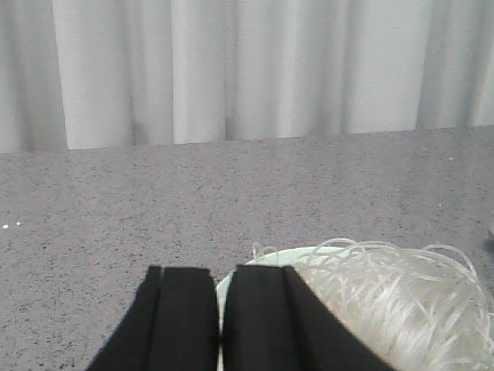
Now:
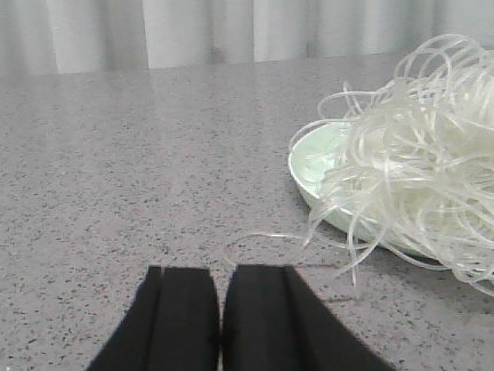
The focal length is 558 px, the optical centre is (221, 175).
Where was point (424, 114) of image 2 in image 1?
hidden
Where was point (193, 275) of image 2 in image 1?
on the gripper
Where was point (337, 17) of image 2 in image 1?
[253, 98]
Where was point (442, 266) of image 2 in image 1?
out of view
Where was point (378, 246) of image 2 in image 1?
out of view
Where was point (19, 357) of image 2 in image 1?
out of view
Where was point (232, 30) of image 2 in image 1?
[152, 107]
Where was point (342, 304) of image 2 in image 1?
out of view
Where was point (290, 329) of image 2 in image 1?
on the gripper
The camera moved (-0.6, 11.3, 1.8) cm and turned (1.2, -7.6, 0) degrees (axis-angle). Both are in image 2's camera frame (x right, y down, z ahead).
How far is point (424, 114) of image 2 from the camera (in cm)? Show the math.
In image 1: hidden, so can't triangulate
Estimated depth ≈ 27.6 cm
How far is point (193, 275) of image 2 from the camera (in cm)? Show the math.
In image 1: it moves with the camera, so can't triangulate
Estimated depth ≈ 11.1 cm
